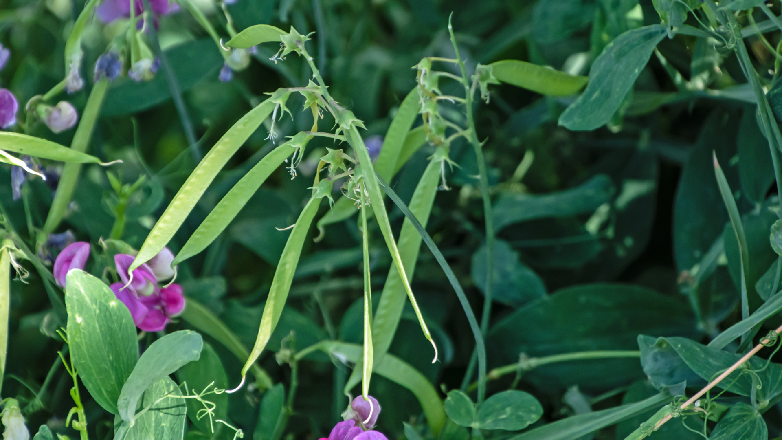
Between the two, the pea pod at (408, 260) and the oval leaf at (99, 337), which is the larger?
the pea pod
How far is the broad green leaf at (589, 330) from the oval leaf at (99, 337)? I need it in centimeters.
about 17.5 cm
How wide does the hand have to open to take the oval leaf at (99, 337)? I need it in centimeters.
about 2.0 cm
